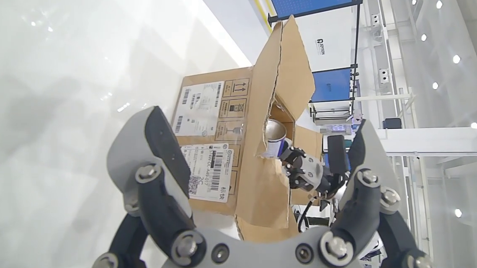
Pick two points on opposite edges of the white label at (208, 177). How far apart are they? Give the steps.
Physical size ≈ 8.4 cm
Edges: (206, 144), (210, 200)
Apparent size = sqrt((210 - 206)^2 + (200 - 144)^2) = 56 px
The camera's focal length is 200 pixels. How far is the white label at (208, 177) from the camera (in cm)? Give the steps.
Distance from the camera = focal length * physical size / apparent size = 200 * 8.4 / 56 = 30.0 cm
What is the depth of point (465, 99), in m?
6.03
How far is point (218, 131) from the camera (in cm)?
31.9
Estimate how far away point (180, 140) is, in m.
0.35
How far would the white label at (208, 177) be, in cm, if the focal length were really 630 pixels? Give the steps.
Distance from the camera = focal length * physical size / apparent size = 630 * 8.4 / 56 = 94.5 cm
